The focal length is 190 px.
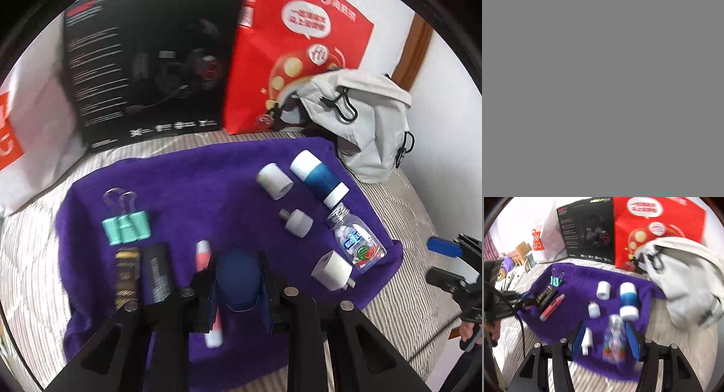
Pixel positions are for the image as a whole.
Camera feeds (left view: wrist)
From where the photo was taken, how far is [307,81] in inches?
7.87

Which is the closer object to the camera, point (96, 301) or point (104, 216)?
point (96, 301)

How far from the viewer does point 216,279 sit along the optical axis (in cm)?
9.6

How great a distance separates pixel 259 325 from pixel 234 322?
0.071 ft

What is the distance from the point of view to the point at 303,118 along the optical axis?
10.56 inches

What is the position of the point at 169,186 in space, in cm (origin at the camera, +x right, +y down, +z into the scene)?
(-7.3, -2.4, 18.5)

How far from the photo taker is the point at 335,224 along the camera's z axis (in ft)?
0.597

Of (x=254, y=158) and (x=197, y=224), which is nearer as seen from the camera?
(x=197, y=224)

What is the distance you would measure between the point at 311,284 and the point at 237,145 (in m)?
0.166

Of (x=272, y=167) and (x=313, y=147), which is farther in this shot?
(x=313, y=147)

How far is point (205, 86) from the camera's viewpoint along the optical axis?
0.197m

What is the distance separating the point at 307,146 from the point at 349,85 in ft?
0.347

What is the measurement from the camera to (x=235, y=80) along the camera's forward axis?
198mm

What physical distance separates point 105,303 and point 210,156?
18.0 cm

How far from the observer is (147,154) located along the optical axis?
0.221 metres

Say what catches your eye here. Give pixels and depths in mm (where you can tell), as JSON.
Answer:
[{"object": "teal binder clip", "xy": [125, 228], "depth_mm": 144}, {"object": "purple towel", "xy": [211, 181], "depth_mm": 202}, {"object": "clear candy bottle", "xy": [358, 245]}, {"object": "small white adapter", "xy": [298, 223], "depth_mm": 172}, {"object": "white charger", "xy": [332, 271], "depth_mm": 144}, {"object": "white cylinder", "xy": [274, 181], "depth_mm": 191}]

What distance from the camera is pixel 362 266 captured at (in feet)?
0.539

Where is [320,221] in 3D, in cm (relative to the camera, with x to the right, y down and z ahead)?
(9.6, 1.4, 20.2)
